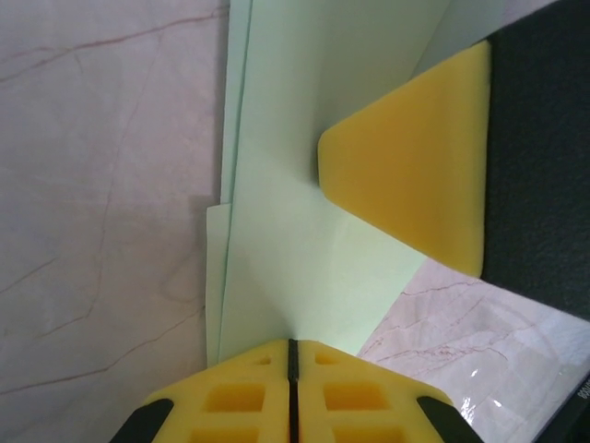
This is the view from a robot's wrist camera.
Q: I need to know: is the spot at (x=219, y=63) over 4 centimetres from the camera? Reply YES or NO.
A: YES
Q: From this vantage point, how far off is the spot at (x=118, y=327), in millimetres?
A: 68 millimetres
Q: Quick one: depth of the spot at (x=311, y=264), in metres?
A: 0.091 metres
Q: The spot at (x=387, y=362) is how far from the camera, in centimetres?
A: 12.3 centimetres
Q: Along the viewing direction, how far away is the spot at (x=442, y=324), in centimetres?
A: 13.9 centimetres
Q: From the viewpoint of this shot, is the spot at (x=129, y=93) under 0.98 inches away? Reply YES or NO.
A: NO
